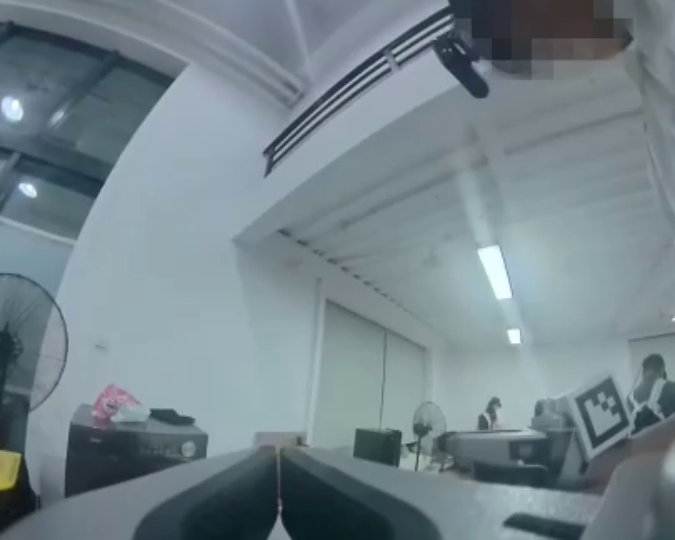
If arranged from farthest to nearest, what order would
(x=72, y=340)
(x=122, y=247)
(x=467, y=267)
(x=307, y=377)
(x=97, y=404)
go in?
(x=467, y=267)
(x=307, y=377)
(x=122, y=247)
(x=72, y=340)
(x=97, y=404)

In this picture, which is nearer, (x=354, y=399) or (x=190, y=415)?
(x=190, y=415)

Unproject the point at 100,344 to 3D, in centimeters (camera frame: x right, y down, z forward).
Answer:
(-151.1, 41.2, 111.7)

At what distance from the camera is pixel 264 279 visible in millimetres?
2344

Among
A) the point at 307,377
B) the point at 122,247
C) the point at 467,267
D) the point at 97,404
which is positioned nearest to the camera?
the point at 97,404

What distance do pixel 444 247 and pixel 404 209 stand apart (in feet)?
2.461

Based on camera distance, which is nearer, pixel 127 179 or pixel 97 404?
pixel 97 404

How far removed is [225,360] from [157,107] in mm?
2521

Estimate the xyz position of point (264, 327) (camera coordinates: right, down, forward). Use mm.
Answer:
(-667, 519, 2185)

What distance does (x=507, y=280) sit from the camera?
2.424 meters

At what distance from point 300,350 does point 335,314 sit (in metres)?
1.015

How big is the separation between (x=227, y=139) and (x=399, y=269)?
2447 mm

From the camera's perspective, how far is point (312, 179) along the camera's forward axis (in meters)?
1.640

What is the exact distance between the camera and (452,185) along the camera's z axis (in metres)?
1.952

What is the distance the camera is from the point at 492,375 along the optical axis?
5061mm

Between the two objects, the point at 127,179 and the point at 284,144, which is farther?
the point at 284,144

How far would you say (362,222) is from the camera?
2.422 meters

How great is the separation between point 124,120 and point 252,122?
145.4cm

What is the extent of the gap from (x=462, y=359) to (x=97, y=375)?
21.766 feet

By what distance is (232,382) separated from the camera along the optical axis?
1.779 m

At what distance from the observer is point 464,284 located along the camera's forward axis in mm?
3352

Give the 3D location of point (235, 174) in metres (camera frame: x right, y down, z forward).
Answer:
(-0.992, -1.021, 2.433)

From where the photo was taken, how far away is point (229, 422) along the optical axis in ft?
5.366
